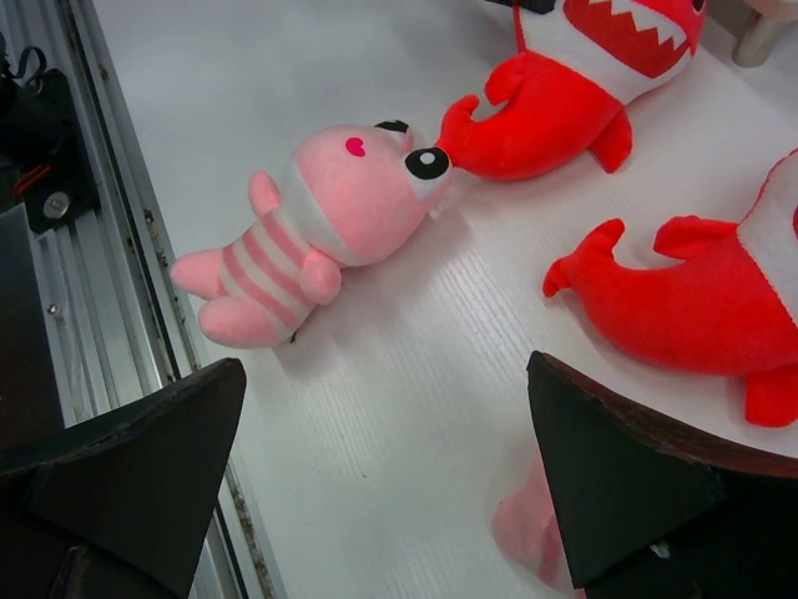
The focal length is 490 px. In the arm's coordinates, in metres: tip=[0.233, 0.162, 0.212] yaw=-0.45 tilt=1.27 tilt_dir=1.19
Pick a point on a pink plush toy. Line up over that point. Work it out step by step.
Pink plush toy: pixel (355, 192)
Spot straight below the gripper: (454, 439)
Gap right in the image ≈ -0.043 m
Gap up in the image ≈ 0.136 m
Image right, in the arm's axes = (cos(yaw), sin(yaw)) = (cos(-0.45), sin(-0.45)) = (0.900, -0.435)
Image up, in the arm's axes = (-sin(yaw), cos(yaw)) = (0.435, 0.900)
Move = gap right · image right + gap up · image up = -0.043 · (0.900, -0.435) + 0.136 · (0.435, 0.900) = (0.020, 0.141) m
Goal = tip + move = (0.233, 0.162) + (0.020, 0.141) = (0.253, 0.303) m
Distance to move = √(0.020² + 0.141²) = 0.142 m
Lined up before moving (within 0.02 m)? 0.142 ≥ 0.02, so no
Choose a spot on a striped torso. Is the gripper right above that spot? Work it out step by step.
Striped torso: pixel (262, 262)
Spot straight below the gripper: (454, 439)
Gap right in the image ≈ -0.113 m
Gap up in the image ≈ 0.108 m
Image right, in the arm's axes = (cos(yaw), sin(yaw)) = (cos(-0.45), sin(-0.45)) = (0.900, -0.435)
Image up, in the arm's axes = (-sin(yaw), cos(yaw)) = (0.435, 0.900)
Move = gap right · image right + gap up · image up = -0.113 · (0.900, -0.435) + 0.108 · (0.435, 0.900) = (-0.055, 0.146) m
Goal = tip + move = (0.233, 0.162) + (-0.055, 0.146) = (0.178, 0.308) m
Distance to move = √((-0.055)² + 0.146²) = 0.156 m
Lined up (within 0.02 m)? 0.156 ≥ 0.02, so no
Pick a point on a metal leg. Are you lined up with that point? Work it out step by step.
Metal leg: pixel (757, 40)
Spot straight below the gripper: (454, 439)
Gap right in the image ≈ 0.227 m
Gap up in the image ≈ 0.254 m
Image right, in the arm's axes = (cos(yaw), sin(yaw)) = (cos(-0.45), sin(-0.45)) = (0.900, -0.435)
Image up, in the arm's axes = (-sin(yaw), cos(yaw)) = (0.435, 0.900)
Move = gap right · image right + gap up · image up = 0.227 · (0.900, -0.435) + 0.254 · (0.435, 0.900) = (0.315, 0.130) m
Goal = tip + move = (0.233, 0.162) + (0.315, 0.130) = (0.548, 0.292) m
Distance to move = √(0.315² + 0.130²) = 0.341 m
Lined up (within 0.02 m)? 0.341 ≥ 0.02, so no
